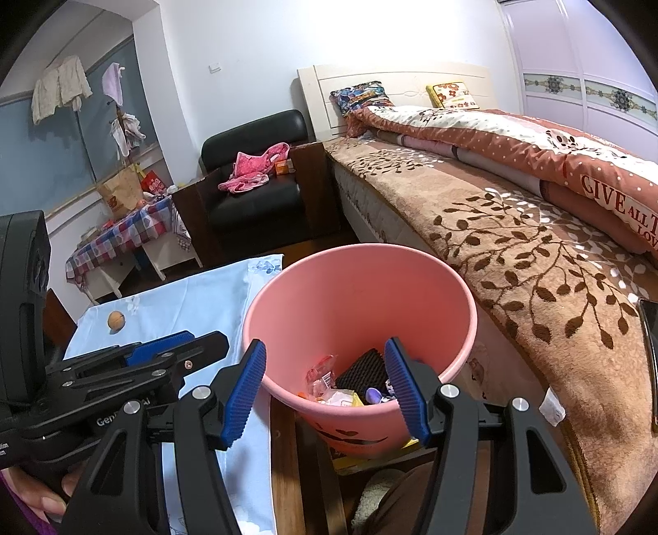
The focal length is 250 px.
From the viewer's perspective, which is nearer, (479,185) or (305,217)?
(479,185)

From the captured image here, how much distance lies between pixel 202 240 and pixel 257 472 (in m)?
1.46

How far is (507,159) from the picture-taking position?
1.219ft

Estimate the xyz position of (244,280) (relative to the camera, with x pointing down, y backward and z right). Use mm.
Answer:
(2, -352, -118)

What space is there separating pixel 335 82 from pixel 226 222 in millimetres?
1271

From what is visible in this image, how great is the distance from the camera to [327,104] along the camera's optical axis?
1.51 metres

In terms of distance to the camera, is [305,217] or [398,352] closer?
[398,352]

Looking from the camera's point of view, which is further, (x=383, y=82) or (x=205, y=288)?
(x=383, y=82)

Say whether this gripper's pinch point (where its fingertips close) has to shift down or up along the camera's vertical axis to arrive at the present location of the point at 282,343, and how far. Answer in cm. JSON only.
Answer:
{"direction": "down", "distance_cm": 3.9}

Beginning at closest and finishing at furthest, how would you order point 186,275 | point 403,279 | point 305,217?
point 403,279 → point 305,217 → point 186,275

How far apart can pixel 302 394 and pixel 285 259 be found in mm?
1101

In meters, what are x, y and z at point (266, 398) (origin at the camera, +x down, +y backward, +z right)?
(0.110, -0.212, -0.056)

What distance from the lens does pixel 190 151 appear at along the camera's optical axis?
5.215 feet

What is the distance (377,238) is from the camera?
31.39 inches

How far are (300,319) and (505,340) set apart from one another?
0.26 metres

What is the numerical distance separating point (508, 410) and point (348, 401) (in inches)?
11.29

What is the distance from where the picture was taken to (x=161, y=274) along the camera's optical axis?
153.8cm

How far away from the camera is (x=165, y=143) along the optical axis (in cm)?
149.4

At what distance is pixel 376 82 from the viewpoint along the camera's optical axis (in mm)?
1402

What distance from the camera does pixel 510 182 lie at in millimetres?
406

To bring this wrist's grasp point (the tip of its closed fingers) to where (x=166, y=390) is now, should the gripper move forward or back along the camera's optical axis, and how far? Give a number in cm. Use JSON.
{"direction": "back", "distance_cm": 4.4}

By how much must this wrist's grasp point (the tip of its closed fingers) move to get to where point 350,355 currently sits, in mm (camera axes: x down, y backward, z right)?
(85, -261, 36)

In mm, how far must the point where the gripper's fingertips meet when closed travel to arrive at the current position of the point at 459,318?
154

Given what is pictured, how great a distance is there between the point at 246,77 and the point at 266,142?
24.65 inches

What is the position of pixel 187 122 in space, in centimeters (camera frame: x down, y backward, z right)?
(-122.3, -147.4, -109.2)

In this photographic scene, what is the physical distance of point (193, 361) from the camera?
0.12 metres

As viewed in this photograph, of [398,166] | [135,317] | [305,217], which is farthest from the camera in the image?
[305,217]
